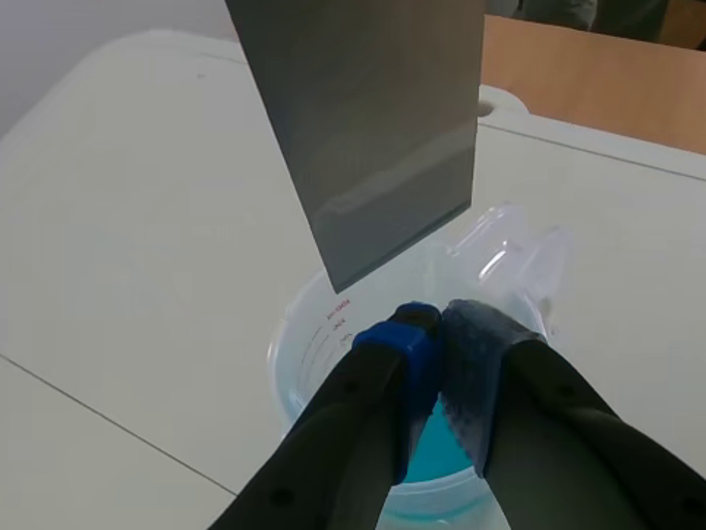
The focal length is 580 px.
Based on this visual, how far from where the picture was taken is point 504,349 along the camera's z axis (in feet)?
0.337

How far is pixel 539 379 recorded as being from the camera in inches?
3.64

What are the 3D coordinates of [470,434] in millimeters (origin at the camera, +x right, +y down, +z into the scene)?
(24, 35, 116)

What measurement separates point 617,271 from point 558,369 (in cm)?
21.7

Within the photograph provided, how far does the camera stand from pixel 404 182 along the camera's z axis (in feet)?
0.472

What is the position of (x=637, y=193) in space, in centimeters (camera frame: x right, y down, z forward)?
(15.7, -3.9, 31.1)

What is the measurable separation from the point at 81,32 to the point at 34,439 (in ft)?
1.511

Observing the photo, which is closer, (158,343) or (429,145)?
(429,145)

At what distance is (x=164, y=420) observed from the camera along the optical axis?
0.296 m

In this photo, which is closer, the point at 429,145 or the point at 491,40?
the point at 429,145

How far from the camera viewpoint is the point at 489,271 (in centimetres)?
22.2

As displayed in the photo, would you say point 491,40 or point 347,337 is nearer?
point 347,337

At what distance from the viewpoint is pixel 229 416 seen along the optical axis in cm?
29.0

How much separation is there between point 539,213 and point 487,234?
4.36 inches

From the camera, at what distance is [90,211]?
395 millimetres

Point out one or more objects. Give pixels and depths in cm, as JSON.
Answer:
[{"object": "plate", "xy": [362, 91], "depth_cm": 12.0}]

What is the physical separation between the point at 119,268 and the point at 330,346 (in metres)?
0.184

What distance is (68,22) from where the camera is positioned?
0.600 meters
